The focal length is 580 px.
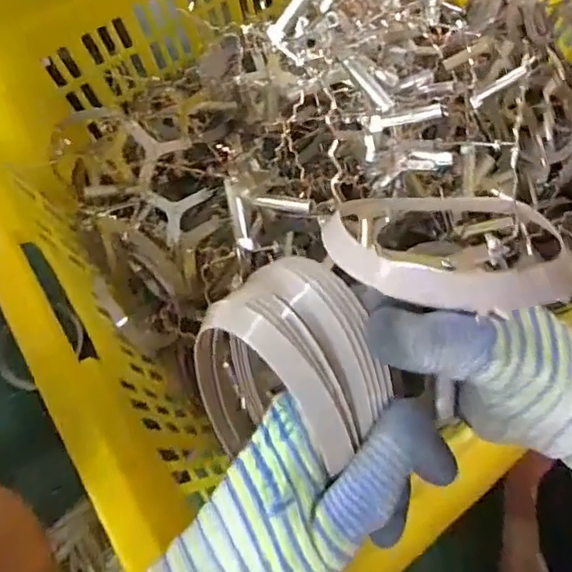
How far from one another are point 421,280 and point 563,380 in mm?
85

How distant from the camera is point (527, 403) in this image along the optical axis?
265 millimetres

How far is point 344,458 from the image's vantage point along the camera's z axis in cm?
26.3

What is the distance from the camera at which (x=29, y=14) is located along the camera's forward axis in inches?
22.24

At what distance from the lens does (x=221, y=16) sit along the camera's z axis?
69.1 cm

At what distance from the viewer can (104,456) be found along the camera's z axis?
422mm

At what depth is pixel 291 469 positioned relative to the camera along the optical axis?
0.870ft

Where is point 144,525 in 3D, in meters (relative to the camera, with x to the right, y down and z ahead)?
(-0.085, 0.139, 0.419)

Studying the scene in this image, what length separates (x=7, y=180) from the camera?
21.44 inches

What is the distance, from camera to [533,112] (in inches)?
29.97

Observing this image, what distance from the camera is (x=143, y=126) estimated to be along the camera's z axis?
617mm

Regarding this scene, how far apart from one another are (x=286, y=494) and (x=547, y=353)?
0.125m

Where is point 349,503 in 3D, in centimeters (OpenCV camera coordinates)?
(2.7, 8.0, 25.6)

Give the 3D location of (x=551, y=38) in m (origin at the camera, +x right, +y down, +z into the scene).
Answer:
(0.416, -0.387, 0.812)

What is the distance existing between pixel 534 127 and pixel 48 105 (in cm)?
63.6
